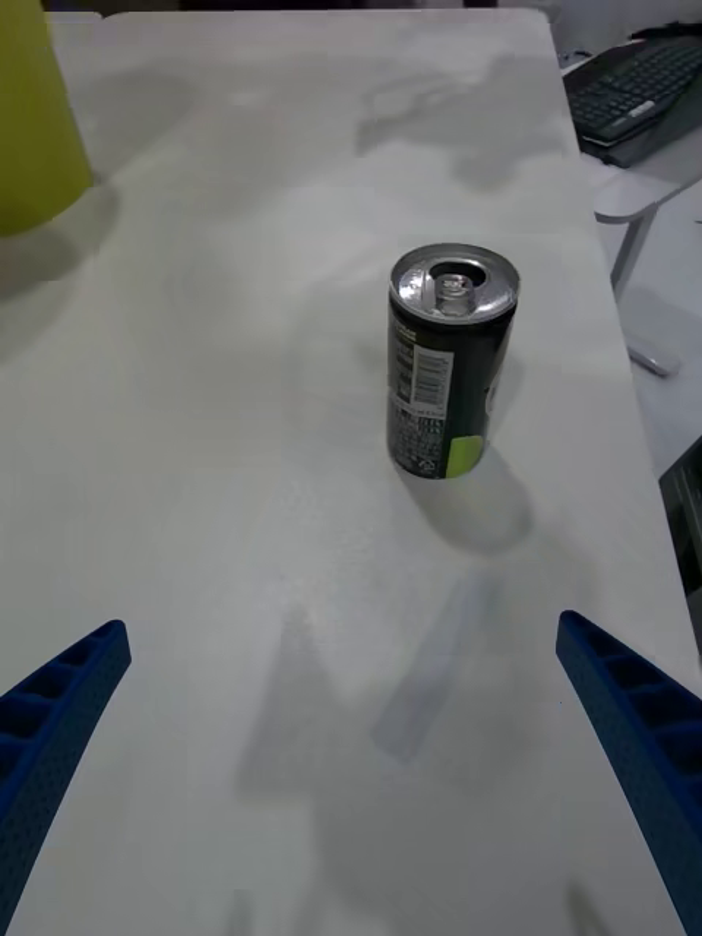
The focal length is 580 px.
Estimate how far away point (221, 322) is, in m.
0.383
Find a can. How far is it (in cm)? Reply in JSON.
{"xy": [449, 326], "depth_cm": 21.8}
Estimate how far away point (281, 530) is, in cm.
28.4
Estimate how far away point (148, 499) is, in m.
0.298
